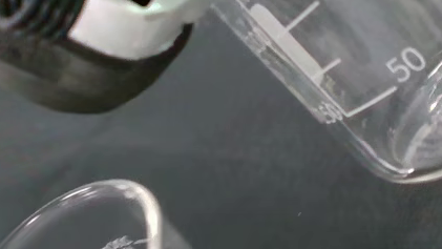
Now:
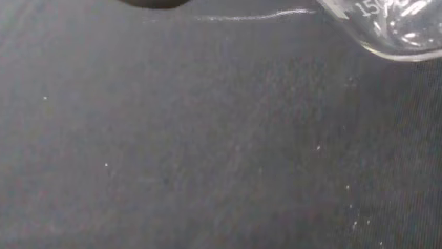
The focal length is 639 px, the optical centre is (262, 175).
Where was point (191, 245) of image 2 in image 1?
[427, 204]
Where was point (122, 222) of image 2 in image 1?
[362, 171]
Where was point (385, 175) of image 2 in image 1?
out of view
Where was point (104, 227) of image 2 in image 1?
[345, 171]
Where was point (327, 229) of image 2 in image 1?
out of view
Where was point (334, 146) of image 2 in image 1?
out of view
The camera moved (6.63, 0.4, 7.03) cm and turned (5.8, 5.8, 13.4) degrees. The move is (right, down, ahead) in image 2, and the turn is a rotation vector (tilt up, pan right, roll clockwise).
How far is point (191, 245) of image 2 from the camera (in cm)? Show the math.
Same point in image 1: (427, 204)
Lens distortion: small
With the camera's turn undone = (427, 204) rotated by (-5.8, -5.8, -13.4) degrees = (371, 236)
Shift in x = 371 - 191 = 180 px
Pixels from centre = 371 - 262 = 109 px
Depth = (focal length * move right - pixels from centre * move ahead) / shift = (639 * 6.63 - 109 * 7.03) / 180 = (4236.57 - 766.27) / 180 = 3470.3 / 180 = 19.3 cm
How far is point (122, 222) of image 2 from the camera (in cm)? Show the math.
Same point in image 1: (362, 171)
Lens distortion: small
With the camera's turn undone = (362, 171) rotated by (-5.8, -5.8, -13.4) degrees = (301, 220)
Shift in x = 301 - 122 = 179 px
Pixels from centre = 301 - 262 = 39 px
Depth = (focal length * move right - pixels from centre * move ahead) / shift = (639 * 6.63 - 39 * 7.03) / 179 = (4236.57 - 274.17) / 179 = 3962.4 / 179 = 22.1 cm
